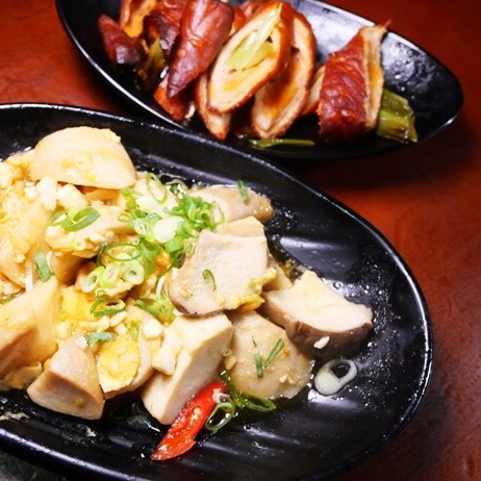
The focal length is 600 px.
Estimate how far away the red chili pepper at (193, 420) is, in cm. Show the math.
Opposite edges: (218, 380), (166, 460)
Real size ≈ 3.8 cm
Apparent size = √((218 − 166)² + (460 − 380)²) = 95 px
Distance from the camera = focal length × real size ÷ apparent size = 600 × 3.8 ÷ 95 = 24.0 cm
